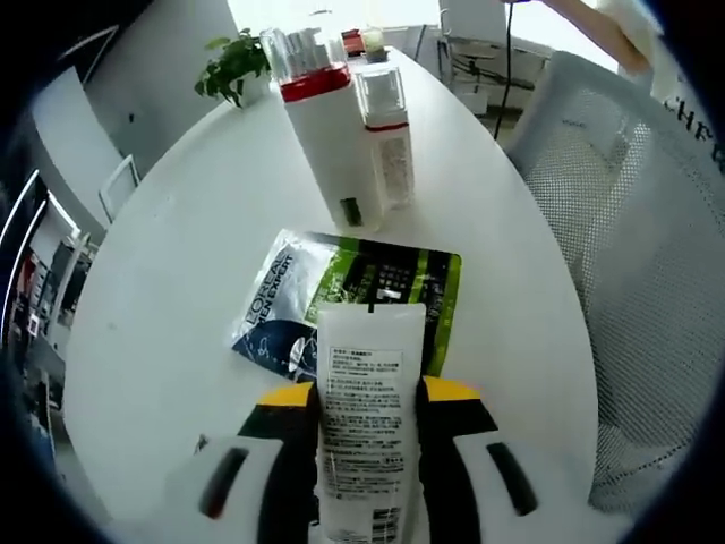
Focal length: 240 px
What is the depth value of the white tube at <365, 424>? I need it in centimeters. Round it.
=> around 9 centimeters
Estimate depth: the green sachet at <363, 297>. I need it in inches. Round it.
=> around 6 inches
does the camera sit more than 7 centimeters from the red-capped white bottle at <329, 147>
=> yes
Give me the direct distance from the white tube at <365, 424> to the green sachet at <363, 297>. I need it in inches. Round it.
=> around 3 inches
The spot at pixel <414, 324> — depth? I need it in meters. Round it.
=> around 0.12 meters
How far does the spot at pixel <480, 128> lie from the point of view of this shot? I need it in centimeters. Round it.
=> around 27 centimeters
